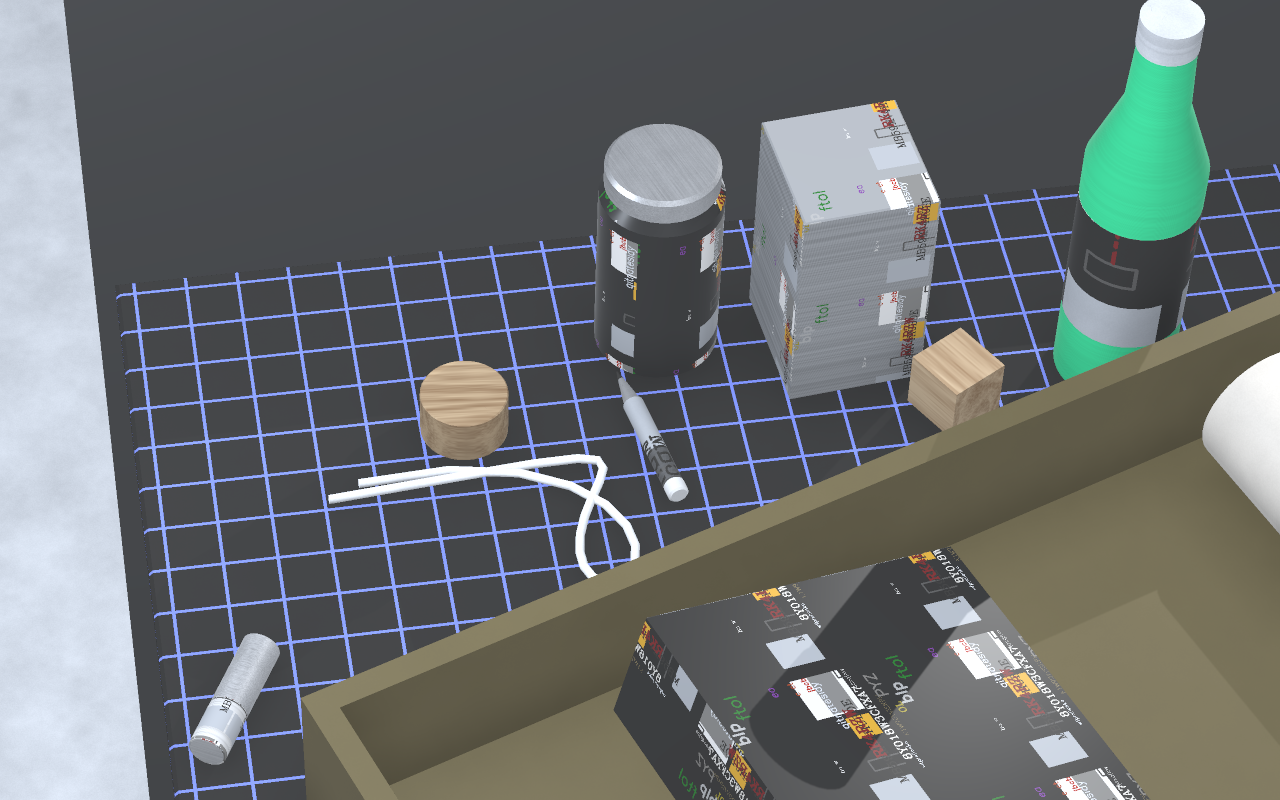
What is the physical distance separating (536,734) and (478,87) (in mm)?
409

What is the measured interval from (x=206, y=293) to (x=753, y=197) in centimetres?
33.4

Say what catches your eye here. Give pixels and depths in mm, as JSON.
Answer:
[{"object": "cube", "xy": [955, 380], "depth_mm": 1917}, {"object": "battery", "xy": [234, 699], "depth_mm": 1792}]

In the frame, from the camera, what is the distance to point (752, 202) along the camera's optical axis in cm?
215.9

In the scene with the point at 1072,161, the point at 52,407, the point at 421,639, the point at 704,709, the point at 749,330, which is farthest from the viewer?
the point at 52,407

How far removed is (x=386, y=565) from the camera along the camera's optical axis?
187.0 centimetres

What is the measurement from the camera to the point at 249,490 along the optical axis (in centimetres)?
189.9

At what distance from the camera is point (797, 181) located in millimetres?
1875

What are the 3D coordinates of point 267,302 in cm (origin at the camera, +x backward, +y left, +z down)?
(-198.3, 18.8, -4.9)

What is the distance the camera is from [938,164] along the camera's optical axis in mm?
2162

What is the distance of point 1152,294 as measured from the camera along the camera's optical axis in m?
1.897

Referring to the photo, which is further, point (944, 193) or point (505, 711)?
point (944, 193)

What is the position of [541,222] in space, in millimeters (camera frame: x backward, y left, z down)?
(-2142, 54, -97)

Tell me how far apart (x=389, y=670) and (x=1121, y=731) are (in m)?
0.343

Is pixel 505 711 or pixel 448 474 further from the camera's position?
pixel 448 474

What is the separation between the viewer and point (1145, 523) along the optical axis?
189.8cm

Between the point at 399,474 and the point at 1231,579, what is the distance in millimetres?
402

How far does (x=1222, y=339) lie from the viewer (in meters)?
1.883
